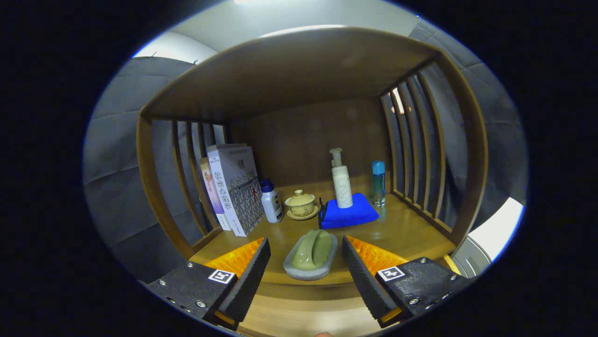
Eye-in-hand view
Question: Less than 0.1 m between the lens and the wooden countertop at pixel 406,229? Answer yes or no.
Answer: No.

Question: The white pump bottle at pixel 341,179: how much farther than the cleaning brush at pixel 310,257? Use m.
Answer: Approximately 0.203 m.

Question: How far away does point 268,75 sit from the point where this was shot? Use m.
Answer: Approximately 0.210 m.

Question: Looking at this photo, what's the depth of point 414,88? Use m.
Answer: Approximately 0.192 m.

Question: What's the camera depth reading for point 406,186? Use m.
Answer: Approximately 0.350 m.

